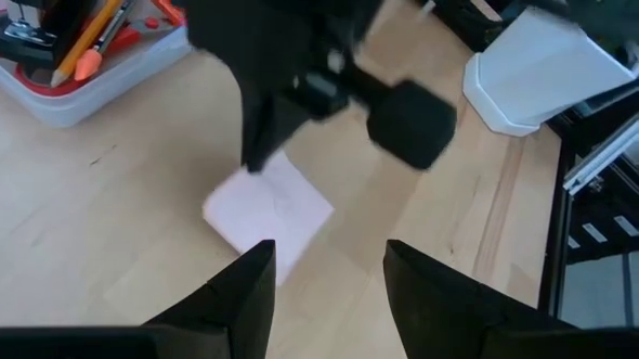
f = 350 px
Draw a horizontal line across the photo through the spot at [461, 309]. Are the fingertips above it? Yes.
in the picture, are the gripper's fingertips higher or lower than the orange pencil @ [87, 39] The gripper's fingertips are lower in the picture.
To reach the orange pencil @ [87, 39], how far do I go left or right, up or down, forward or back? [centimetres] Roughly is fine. The fingertips need to go 16 cm left, 8 cm up and 17 cm forward.
